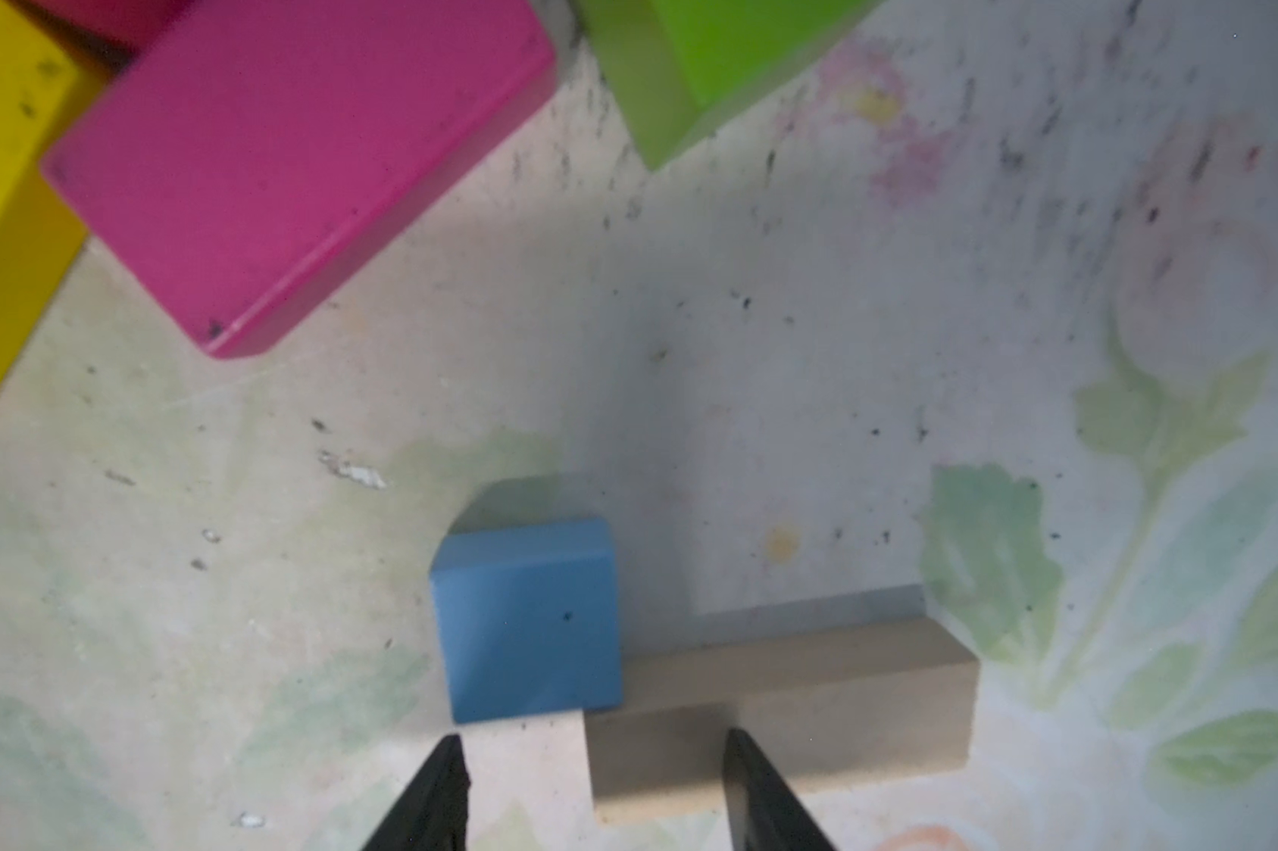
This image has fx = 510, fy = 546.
> From the viewpoint of the camera, is the green cube seen at (x=704, y=69) to the right or left of the pink block seen at (x=305, y=113)?
right
> Is the blue block seen at (x=523, y=586) narrow enough for fingers limited to a 1.4 cm opening?
no
> The blue block seen at (x=523, y=586) is fixed in place; which horizontal direction should the pink block seen at (x=305, y=113) be shifted to reach it?
right
> In the image, is the blue block seen at (x=523, y=586) up or down from the pink block seen at (x=305, y=113)?
down
> Moving the green cube seen at (x=704, y=69) toward the blue block seen at (x=523, y=586): up or down, as seen in the picture?
down
> The blue block seen at (x=523, y=586) doesn't move, so does the green cube seen at (x=704, y=69) have to travel farther from the camera or closer to the camera to get to it?
farther
